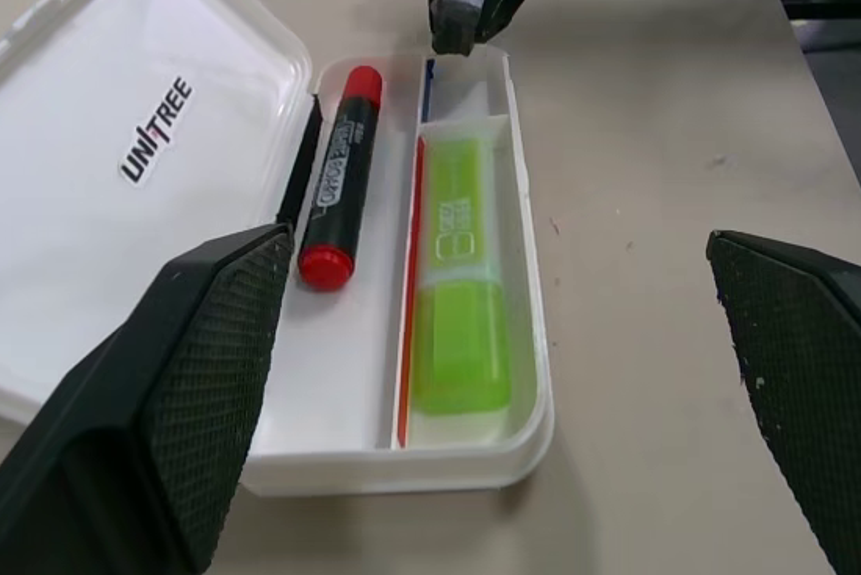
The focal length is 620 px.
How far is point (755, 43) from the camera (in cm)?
29.1
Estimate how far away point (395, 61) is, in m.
0.300
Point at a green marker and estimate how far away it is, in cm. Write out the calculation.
Pixel: (459, 315)
Edges: (418, 276), (500, 276)
Apparent size = 500 - 418 = 82 px
Actual size ≈ 2.5 cm
Depth = focal length · actual size / apparent size = 620 · 2.5 / 82 = 18.9 cm
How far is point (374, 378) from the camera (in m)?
0.180
